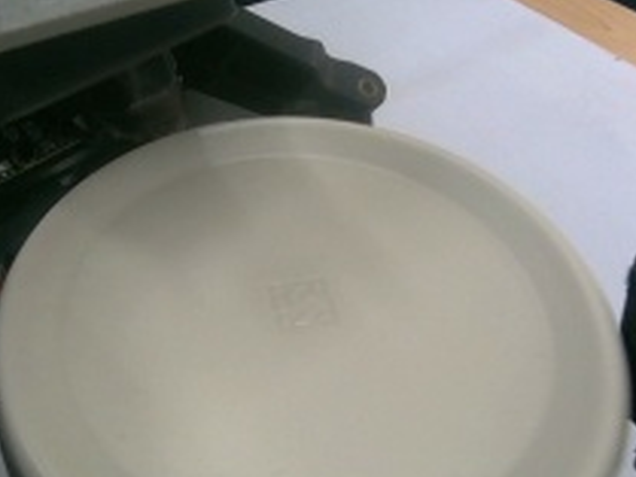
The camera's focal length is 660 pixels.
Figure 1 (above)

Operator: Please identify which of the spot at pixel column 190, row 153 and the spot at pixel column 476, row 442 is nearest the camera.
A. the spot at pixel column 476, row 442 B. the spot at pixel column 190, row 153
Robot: A
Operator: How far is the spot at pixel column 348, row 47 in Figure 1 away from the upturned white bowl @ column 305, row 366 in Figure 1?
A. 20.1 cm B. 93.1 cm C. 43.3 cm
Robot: C
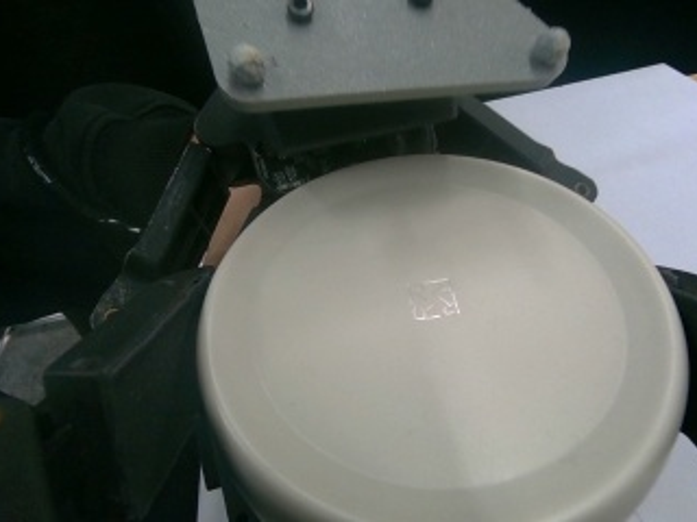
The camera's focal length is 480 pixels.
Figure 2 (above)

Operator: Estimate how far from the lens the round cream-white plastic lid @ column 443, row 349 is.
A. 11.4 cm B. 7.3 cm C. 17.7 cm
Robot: B
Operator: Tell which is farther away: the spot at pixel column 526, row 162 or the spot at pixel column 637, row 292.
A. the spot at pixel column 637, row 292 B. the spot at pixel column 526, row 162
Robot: B
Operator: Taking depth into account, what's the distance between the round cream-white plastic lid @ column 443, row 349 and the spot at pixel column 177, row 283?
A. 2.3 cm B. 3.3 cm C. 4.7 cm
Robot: C
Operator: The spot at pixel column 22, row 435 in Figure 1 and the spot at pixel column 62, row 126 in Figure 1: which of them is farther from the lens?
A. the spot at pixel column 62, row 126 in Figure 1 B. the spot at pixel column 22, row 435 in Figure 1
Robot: A
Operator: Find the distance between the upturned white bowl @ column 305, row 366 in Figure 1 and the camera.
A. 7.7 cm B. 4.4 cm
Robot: A
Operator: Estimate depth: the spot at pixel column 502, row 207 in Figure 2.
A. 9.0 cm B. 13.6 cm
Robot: A
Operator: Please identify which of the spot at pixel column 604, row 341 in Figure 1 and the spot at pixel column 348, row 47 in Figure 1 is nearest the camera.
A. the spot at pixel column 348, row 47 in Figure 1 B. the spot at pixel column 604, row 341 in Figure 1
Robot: B
